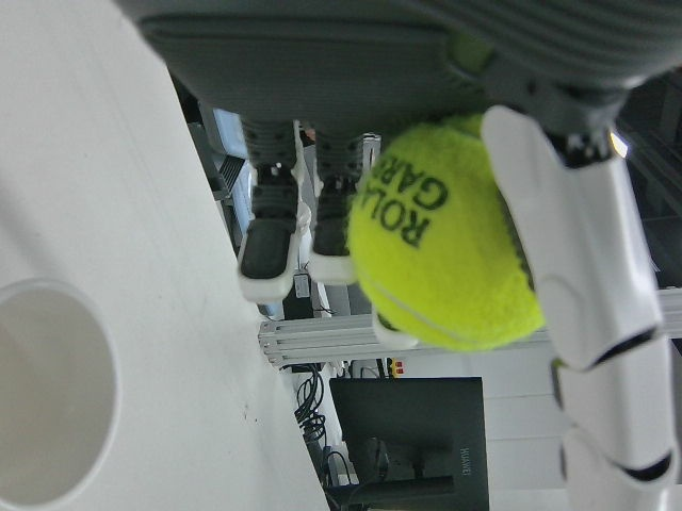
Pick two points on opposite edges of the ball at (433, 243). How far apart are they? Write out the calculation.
Real size ≈ 5.2 cm
Edges: (401, 135), (466, 352)
Size in pixels = √((466 − 401)² + (352 − 135)²) = 227 px
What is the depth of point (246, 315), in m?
0.670
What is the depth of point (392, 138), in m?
0.113
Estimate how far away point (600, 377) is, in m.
0.076
